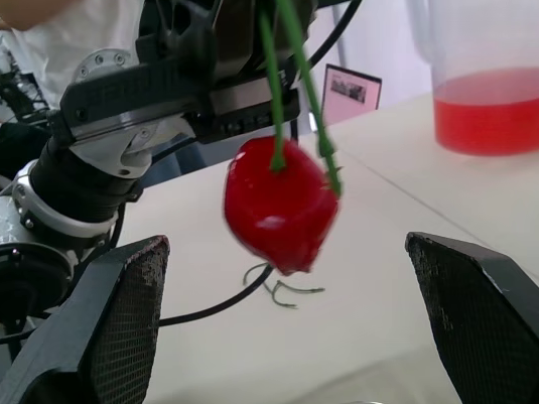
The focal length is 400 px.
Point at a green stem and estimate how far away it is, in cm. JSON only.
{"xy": [278, 163], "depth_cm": 9.0}
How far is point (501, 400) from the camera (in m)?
0.065
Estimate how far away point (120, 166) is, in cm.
22.2
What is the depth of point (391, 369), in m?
0.297
